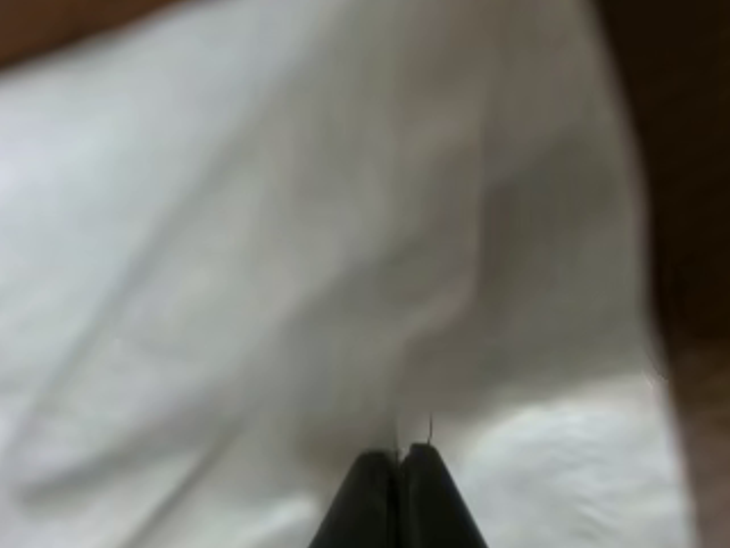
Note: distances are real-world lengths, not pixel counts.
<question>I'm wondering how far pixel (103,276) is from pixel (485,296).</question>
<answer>85 mm.</answer>
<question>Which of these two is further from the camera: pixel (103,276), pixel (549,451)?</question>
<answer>Pixel (103,276).</answer>
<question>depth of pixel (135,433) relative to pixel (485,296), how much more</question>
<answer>31 mm.</answer>
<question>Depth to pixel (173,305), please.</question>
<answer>158 mm.</answer>
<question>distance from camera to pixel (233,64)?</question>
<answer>148 mm.</answer>
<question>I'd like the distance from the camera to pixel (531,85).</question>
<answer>128 mm.</answer>
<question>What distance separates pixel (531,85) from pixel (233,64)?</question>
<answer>60 mm.</answer>
